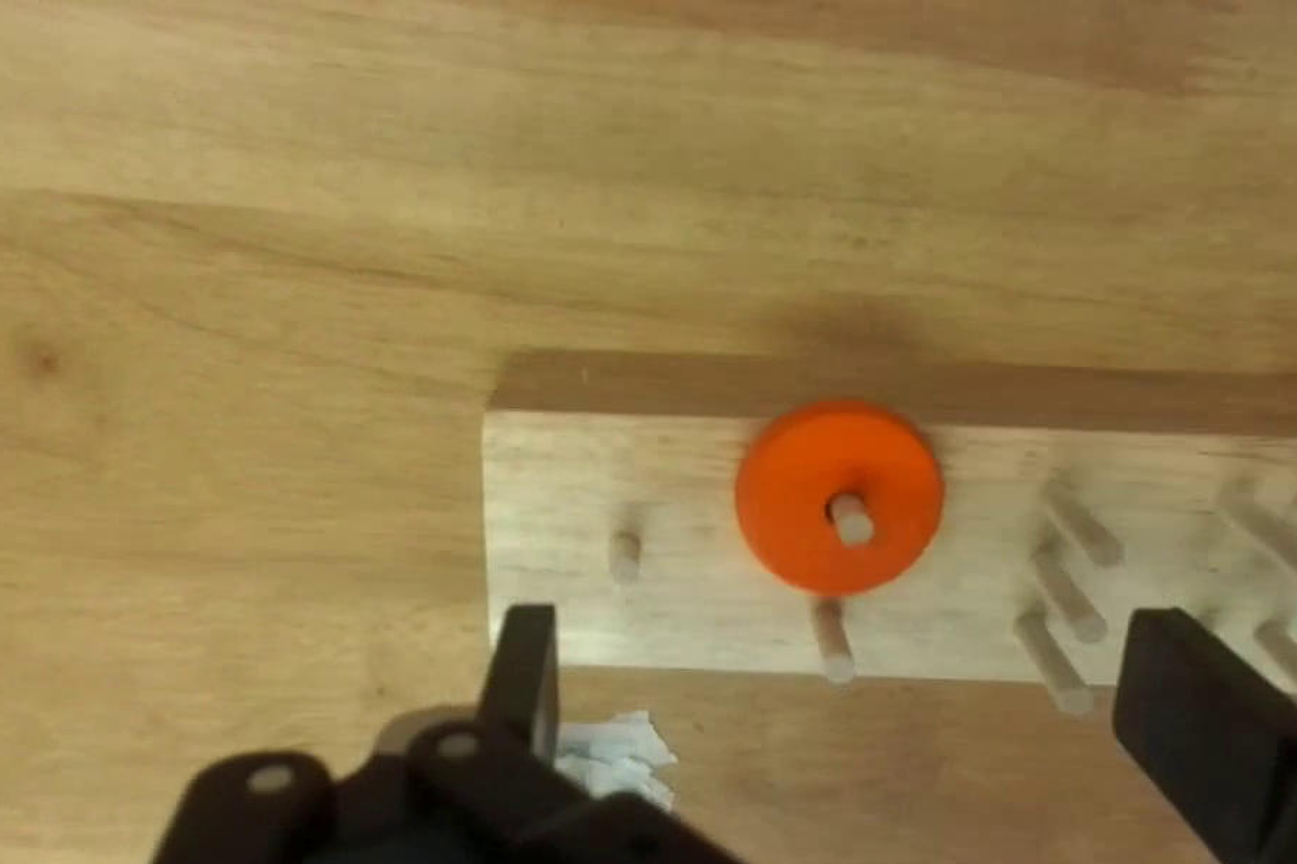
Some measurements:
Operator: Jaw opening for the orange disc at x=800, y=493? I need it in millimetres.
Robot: 35
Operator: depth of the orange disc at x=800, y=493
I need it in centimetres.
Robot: 18.5
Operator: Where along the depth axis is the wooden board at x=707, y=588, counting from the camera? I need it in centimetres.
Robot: 20.8
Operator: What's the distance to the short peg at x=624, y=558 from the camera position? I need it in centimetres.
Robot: 20.1
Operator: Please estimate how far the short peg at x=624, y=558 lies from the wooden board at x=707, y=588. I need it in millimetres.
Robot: 19
